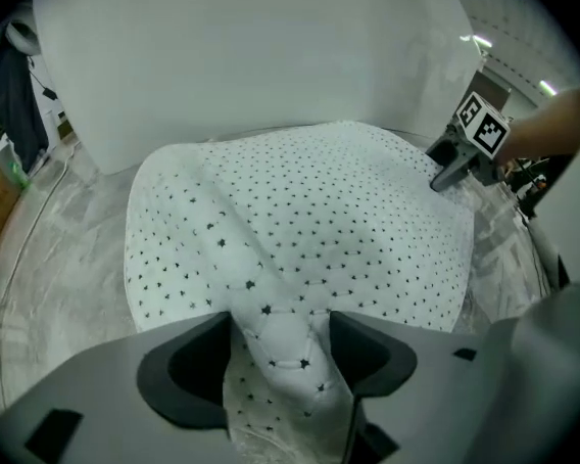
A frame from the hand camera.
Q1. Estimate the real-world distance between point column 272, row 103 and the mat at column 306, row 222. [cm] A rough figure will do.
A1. 26 centimetres

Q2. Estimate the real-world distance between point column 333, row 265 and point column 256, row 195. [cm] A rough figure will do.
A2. 8 centimetres

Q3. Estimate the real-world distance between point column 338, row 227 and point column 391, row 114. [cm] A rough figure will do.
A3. 54 centimetres

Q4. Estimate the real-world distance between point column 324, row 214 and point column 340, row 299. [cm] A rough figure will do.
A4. 7 centimetres

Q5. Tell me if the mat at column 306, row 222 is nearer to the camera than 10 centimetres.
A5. no

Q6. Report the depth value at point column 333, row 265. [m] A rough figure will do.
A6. 0.11 metres

